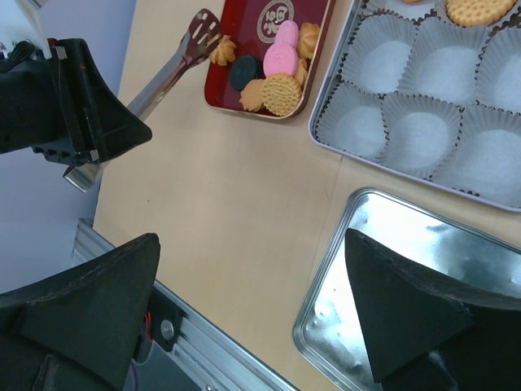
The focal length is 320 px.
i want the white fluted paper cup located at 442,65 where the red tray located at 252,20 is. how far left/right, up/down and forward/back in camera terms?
Left by 6.4 inches, up by 4.7 inches, forward by 5.9 inches

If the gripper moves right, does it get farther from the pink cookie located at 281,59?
No

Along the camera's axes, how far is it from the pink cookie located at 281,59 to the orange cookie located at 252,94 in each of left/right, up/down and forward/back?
Left by 1.2 inches, down by 1.1 inches, forward by 1.3 inches

